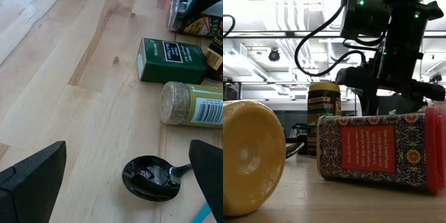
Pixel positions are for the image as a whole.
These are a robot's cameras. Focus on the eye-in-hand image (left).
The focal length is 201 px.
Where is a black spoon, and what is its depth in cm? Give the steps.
Position in the image: (148, 178)
Edges: (150, 201), (160, 157)
Apparent size = sqrt((160 - 150)**2 + (201 - 157)**2) = 45 px
Actual size ~ 3.8 cm
Distance = focal length * actual size / apparent size = 201 * 3.8 / 45 = 17.0 cm
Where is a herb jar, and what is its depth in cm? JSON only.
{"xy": [207, 107], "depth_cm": 19.4}
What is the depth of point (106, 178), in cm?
18.0
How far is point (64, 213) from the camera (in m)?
0.159
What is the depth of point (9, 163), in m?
0.179
